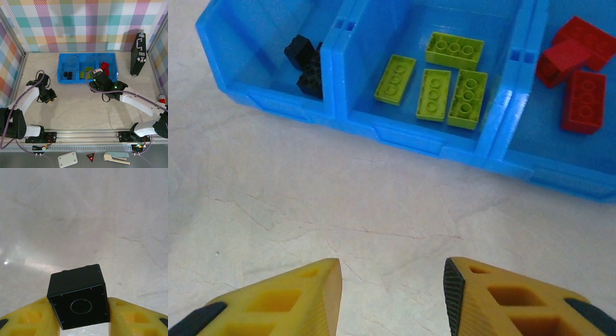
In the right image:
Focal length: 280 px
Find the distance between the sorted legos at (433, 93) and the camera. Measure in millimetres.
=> The camera is 325 mm from the sorted legos at (433, 93).
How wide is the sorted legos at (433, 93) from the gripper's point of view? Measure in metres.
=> 0.030 m
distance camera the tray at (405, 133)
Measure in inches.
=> I'd estimate 10.5 in.
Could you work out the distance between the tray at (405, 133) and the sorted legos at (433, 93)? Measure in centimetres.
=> Estimated: 8.8 cm.
